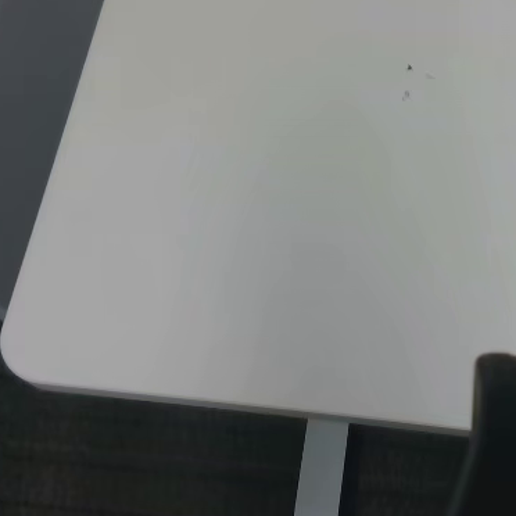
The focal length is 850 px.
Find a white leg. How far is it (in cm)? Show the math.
Position in the image: (316, 513)
Opposite edges: (299, 477), (342, 482)
Size in the image = sqrt((342 - 299)^2 + (482 - 477)^2) = 43 px
Real size ≈ 6.5 cm
Distance from the camera = focal length * real size / size in the image = 850 * 6.5 / 43 = 128.5 cm
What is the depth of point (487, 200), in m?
0.541
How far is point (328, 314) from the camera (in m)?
0.512
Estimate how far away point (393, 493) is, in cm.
129.0
